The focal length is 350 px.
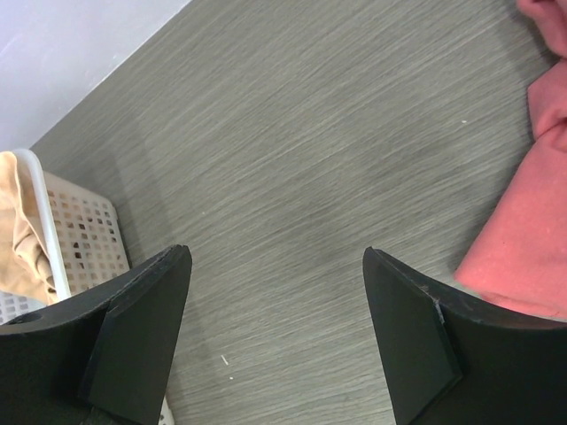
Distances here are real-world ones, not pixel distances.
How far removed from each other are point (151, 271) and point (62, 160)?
0.445 m

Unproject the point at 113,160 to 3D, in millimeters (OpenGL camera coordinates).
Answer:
(-207, 65, -421)

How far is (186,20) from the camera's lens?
0.381 m

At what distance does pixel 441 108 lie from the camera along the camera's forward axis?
262mm

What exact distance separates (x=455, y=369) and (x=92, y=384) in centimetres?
7.7

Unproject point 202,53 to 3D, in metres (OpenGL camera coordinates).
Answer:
(-0.087, 0.171, -0.368)

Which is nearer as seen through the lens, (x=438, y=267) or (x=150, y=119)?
(x=438, y=267)

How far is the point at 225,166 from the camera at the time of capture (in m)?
0.348

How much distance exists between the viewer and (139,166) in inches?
15.78

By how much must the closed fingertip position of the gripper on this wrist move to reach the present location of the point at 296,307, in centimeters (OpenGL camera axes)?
(1.4, -6.4, -15.7)

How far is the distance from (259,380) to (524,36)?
0.345m

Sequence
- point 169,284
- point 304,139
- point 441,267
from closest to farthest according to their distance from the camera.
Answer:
1. point 169,284
2. point 441,267
3. point 304,139

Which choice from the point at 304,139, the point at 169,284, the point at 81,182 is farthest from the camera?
the point at 81,182

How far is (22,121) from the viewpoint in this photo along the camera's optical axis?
1.479 ft

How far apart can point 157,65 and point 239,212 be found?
206 millimetres

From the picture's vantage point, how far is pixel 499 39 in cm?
24.7

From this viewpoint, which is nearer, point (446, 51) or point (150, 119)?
point (446, 51)

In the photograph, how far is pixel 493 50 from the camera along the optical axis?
0.248 meters

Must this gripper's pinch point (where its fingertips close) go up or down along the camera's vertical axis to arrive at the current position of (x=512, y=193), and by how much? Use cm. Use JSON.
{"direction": "up", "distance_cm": 3.2}

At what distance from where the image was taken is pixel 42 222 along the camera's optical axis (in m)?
0.296

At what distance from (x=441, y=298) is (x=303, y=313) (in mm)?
224

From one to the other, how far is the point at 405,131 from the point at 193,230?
0.224 meters

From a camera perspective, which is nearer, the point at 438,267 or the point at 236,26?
the point at 438,267

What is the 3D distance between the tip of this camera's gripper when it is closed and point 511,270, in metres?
0.160

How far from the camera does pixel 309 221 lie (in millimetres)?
305

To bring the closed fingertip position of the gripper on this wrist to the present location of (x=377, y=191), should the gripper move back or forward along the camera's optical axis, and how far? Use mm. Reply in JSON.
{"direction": "forward", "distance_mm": 131}

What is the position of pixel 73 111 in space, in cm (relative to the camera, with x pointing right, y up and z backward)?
(-28.3, 13.9, -46.1)
